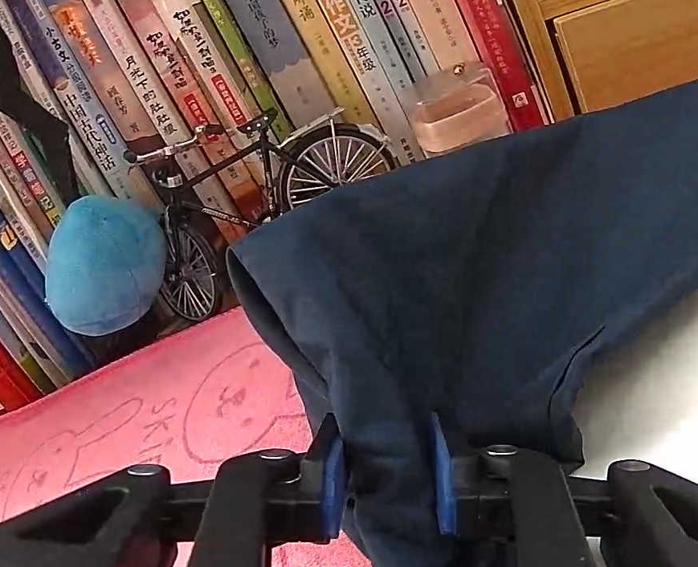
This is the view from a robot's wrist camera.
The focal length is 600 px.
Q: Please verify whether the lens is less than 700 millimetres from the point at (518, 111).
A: yep
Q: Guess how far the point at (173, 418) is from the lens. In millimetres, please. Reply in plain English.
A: That's 278 millimetres.
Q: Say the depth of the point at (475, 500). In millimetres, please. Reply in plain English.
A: Roughly 96 millimetres from the viewpoint.
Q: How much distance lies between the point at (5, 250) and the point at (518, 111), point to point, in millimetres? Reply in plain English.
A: roughly 309 millimetres
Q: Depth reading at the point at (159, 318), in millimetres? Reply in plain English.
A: Around 353 millimetres.
